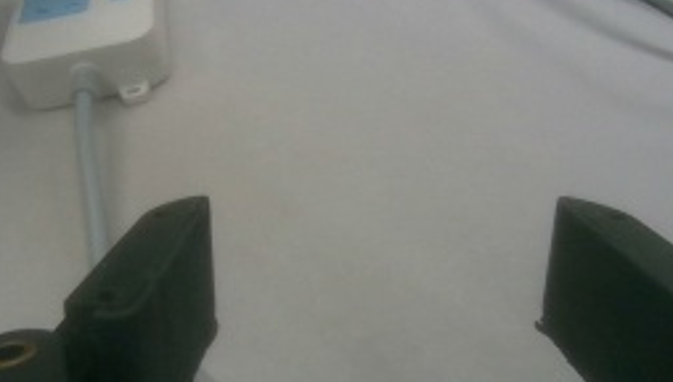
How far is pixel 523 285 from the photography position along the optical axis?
193 mm

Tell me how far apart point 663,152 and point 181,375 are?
0.213 m

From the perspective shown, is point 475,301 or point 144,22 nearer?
point 475,301

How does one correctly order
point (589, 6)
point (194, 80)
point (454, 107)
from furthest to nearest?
point (589, 6) → point (194, 80) → point (454, 107)

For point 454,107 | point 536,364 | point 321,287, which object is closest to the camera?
point 536,364

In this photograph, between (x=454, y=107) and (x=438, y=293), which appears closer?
(x=438, y=293)

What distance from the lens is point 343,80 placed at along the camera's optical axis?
0.268 metres

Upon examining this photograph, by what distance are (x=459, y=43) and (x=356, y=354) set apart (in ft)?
0.551

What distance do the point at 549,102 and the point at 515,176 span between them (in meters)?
0.048

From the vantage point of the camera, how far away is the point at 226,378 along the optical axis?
178 millimetres

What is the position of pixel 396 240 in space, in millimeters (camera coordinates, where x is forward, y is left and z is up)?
(208, -21, -18)

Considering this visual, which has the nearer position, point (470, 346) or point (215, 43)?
point (470, 346)

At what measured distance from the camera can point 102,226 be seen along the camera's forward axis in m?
0.216

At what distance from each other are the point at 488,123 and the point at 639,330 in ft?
0.572

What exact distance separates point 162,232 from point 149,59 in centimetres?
20.0

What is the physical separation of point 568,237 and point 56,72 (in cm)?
24.0

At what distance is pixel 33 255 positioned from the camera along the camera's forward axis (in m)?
0.214

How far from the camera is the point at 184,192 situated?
0.229 metres

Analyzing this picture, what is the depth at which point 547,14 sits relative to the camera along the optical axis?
29.4 cm

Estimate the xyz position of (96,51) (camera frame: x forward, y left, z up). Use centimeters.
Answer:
(25.6, 10.7, 6.2)

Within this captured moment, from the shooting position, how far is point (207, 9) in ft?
1.038

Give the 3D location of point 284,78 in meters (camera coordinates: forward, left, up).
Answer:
(0.272, 0.024, 0.053)

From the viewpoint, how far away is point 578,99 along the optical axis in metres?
0.250
